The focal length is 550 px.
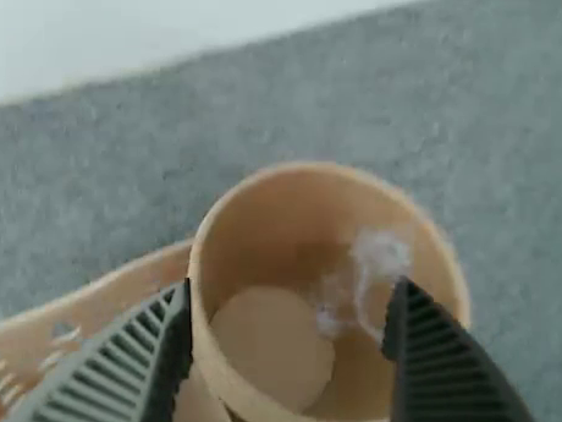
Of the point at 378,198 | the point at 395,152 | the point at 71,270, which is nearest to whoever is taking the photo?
the point at 378,198

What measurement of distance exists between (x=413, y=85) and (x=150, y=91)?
222 mm

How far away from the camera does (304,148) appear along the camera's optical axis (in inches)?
16.39

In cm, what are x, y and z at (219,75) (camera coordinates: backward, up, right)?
(-43.8, 10.9, -4.9)

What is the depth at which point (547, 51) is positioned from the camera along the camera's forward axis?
0.542m

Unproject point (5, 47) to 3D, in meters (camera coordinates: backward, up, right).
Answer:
(-0.351, 0.108, -0.181)

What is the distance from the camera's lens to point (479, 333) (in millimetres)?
365

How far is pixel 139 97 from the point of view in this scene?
0.409 m

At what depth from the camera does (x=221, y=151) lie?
1.309 feet

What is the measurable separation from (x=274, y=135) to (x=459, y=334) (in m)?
0.321

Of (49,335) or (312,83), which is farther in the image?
(312,83)

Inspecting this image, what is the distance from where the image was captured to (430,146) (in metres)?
0.445

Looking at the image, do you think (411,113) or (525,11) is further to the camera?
(525,11)

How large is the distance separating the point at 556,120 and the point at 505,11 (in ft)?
0.461

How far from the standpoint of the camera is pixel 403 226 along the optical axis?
0.560 feet

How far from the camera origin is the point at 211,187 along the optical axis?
0.380 m

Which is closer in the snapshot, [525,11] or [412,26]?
[412,26]

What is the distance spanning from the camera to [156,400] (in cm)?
9.5

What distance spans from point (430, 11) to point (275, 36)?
0.164m

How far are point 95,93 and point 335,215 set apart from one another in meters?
0.284

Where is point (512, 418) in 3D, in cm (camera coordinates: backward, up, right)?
(-8.8, -3.2, 3.5)

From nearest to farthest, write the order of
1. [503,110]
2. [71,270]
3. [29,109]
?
1. [71,270]
2. [29,109]
3. [503,110]

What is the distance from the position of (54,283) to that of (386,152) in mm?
259
